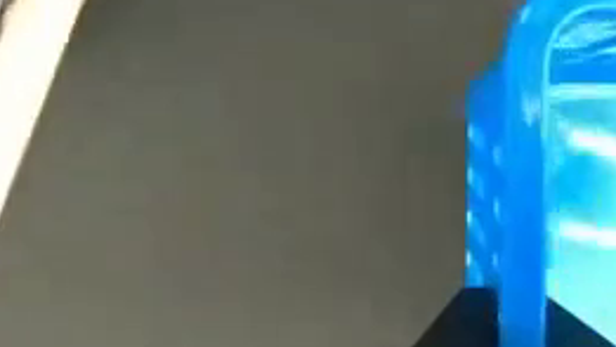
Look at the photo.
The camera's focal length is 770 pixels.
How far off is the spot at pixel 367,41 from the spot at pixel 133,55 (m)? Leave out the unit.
0.066
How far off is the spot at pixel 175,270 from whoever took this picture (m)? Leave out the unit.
0.230
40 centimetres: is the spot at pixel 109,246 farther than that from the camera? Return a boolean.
false
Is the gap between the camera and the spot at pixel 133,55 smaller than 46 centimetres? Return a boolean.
true
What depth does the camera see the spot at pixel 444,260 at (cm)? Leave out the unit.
22.0
